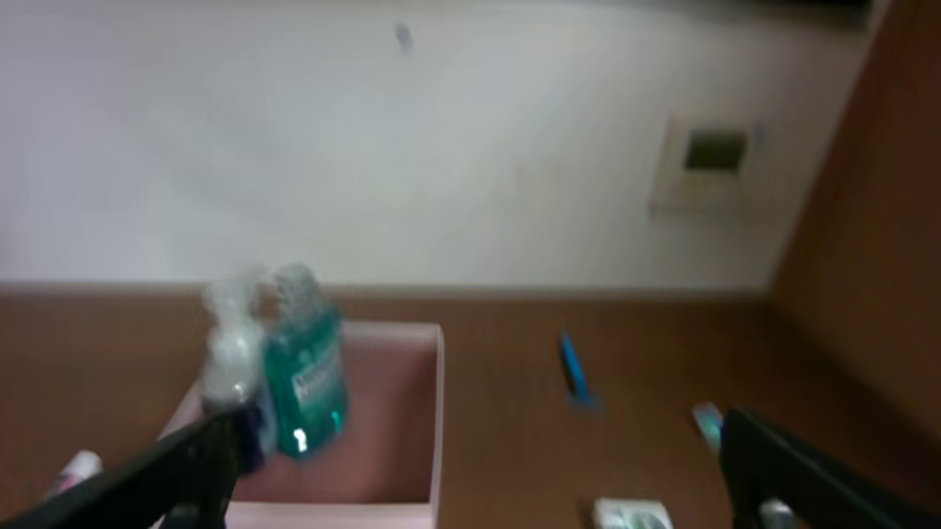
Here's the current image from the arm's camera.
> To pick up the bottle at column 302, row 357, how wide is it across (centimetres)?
6.3 cm.
